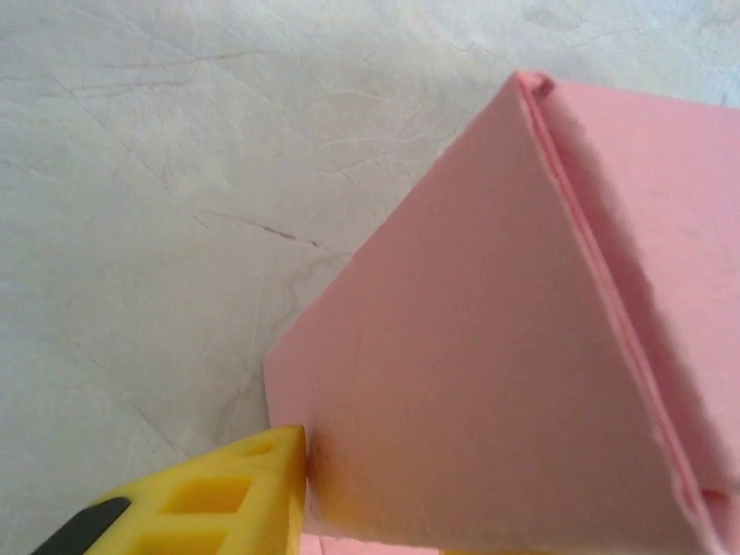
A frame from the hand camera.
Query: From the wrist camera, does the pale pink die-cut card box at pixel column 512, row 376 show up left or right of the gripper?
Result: Right.
